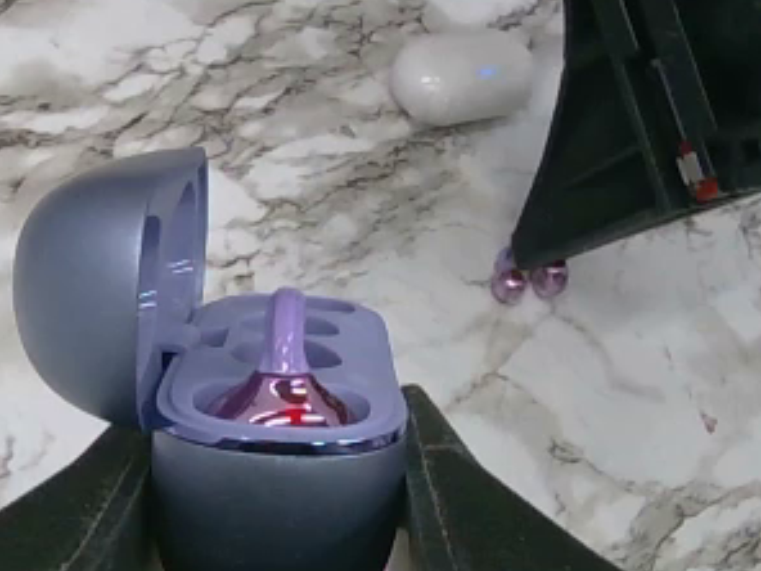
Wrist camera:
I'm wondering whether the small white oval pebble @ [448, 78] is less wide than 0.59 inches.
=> No
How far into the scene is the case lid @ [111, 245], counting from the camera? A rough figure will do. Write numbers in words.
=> Five inches
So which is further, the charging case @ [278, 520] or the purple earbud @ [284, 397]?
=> The purple earbud
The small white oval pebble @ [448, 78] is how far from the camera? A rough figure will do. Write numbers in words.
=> Sixteen inches
